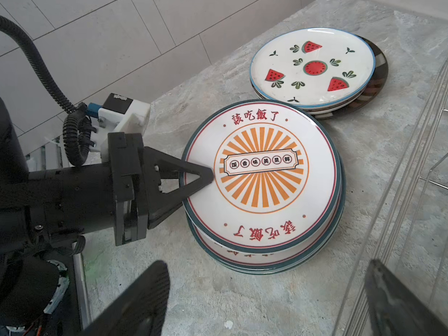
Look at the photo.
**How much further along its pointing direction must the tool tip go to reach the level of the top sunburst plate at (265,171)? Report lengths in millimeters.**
183

